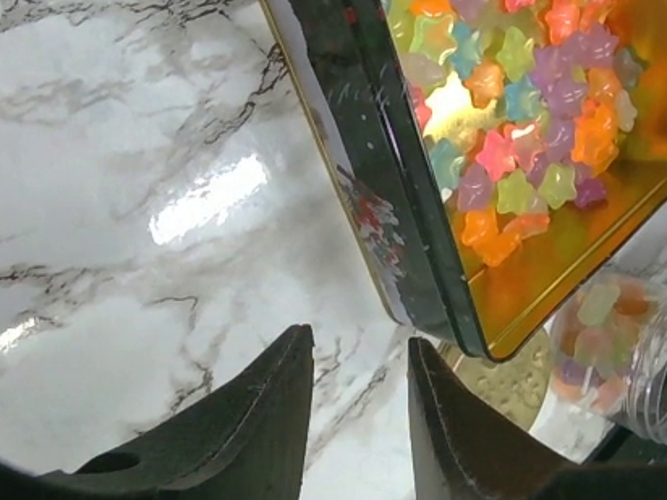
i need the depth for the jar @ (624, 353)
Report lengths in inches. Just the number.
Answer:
12.5
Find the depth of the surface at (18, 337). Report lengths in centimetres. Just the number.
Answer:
18.5
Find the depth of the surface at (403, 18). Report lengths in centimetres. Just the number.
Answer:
22.5
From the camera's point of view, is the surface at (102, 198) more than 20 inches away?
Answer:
no
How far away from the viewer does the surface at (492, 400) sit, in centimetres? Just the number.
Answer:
30.3
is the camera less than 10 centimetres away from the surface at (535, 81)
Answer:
no
